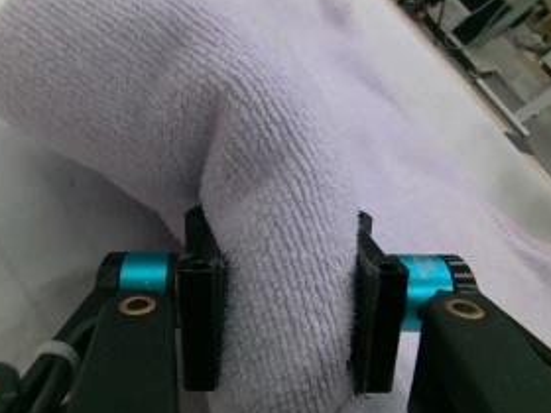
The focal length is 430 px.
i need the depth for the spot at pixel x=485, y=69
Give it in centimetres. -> 318.1 centimetres
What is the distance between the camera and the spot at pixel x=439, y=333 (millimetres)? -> 67 millimetres
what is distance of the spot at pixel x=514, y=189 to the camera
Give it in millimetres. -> 322 millimetres
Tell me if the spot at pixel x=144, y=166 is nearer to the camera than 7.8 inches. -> Yes
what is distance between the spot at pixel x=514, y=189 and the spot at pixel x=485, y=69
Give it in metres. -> 3.278 metres
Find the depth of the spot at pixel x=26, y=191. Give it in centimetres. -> 10.3 centimetres
